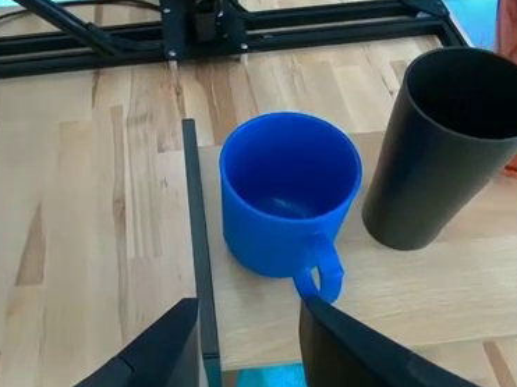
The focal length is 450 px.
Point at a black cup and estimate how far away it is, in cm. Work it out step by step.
Location: (471, 103)
Edges: (363, 217), (508, 59)
Span in the image = sqrt((508 - 363)^2 + (217 - 59)^2) = 214 px
Real span: about 13.8 cm
Depth = focal length * real span / span in the image = 450 * 13.8 / 214 = 29.0 cm
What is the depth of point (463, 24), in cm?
70.2
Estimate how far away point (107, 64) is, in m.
0.69
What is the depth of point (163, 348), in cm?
7.6
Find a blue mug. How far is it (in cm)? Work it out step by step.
Location: (289, 159)
Edges: (270, 276), (300, 115)
Span in the image = sqrt((300 - 270)^2 + (276 - 115)^2) = 164 px
Real span: about 11.1 cm
Depth = focal length * real span / span in the image = 450 * 11.1 / 164 = 30.5 cm
